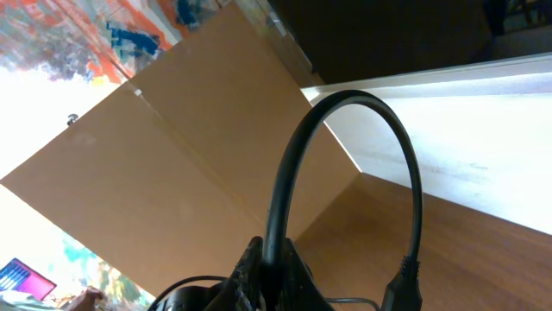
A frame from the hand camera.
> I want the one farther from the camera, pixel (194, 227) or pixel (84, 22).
Pixel (84, 22)
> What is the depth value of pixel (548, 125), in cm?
Roughly 41.0 centimeters
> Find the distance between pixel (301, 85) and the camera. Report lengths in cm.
Roughly 98.6 centimeters
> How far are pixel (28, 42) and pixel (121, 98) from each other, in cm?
Roughly 173.1 centimeters
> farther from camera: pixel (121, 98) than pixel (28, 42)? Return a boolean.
False
